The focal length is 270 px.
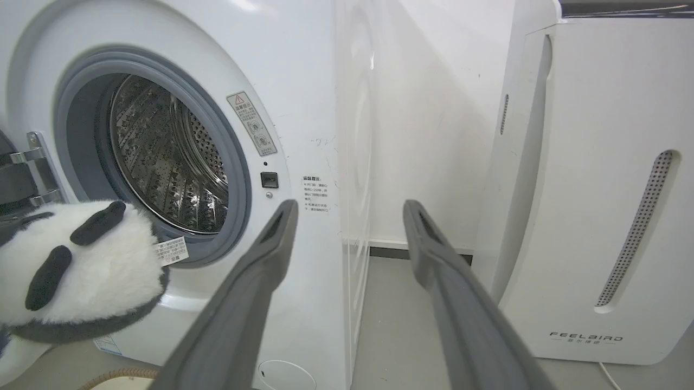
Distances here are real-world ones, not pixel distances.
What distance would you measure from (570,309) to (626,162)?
304mm

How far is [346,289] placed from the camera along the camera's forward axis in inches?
16.40

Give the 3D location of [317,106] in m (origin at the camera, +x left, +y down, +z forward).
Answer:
(0.030, -0.092, 0.288)

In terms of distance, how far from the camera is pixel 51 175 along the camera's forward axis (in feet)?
1.416

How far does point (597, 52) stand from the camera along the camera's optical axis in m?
0.345

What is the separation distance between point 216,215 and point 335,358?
0.370 m

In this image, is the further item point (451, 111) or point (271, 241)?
point (451, 111)

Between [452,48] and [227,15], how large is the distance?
24.03 inches

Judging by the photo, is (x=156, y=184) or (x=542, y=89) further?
(x=156, y=184)

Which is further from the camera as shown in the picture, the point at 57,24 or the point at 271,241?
the point at 57,24

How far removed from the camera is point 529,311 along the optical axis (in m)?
0.529

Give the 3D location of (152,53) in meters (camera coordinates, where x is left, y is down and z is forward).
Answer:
(0.238, -0.170, 0.321)

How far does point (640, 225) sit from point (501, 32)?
1.717ft

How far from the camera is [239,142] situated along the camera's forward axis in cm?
34.7

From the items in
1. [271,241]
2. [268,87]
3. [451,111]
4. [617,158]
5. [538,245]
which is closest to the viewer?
[271,241]

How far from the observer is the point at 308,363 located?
464 millimetres

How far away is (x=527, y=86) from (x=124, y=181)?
2.484 ft

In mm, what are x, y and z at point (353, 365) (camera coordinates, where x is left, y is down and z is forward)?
(-18, 368, 561)

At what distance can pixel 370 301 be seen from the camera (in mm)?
782

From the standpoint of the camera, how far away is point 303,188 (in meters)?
0.329

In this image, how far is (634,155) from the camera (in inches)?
14.80

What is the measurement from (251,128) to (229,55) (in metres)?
0.083

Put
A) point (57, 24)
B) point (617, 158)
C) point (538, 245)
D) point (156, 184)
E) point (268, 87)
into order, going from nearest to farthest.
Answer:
1. point (268, 87)
2. point (57, 24)
3. point (617, 158)
4. point (538, 245)
5. point (156, 184)
